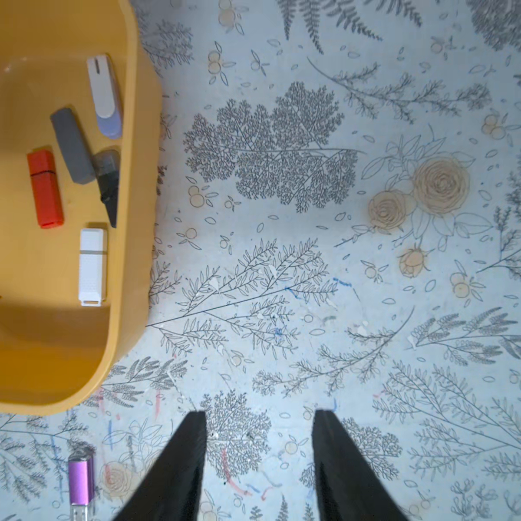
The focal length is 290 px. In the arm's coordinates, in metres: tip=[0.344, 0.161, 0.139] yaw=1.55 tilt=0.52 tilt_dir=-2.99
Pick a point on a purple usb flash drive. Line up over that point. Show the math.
Purple usb flash drive: at (81, 480)
Where the gripper would land: (277, 342)
Offset right in the picture: about -0.151 m
Offset up in the picture: about -0.102 m
Picture right, in the arm's axes = (cos(yaw), sin(yaw)) = (cos(1.55), sin(1.55)) = (0.021, 1.000)
Picture up, in the arm's axes = (-sin(yaw), cos(yaw)) = (-1.000, 0.021)
Move = offset right * picture right + offset up * picture up = -0.151 * (0.021, 1.000) + (-0.102) * (-1.000, 0.021) = (0.099, -0.153) m
New position = tip + move = (0.344, 0.161) + (0.099, -0.153) = (0.443, 0.008) m
Length of the move = sqrt(0.099^2 + (-0.153)^2) = 0.182 m
Lined up to begin with (within 0.02 m)? 0.182 >= 0.02, so no
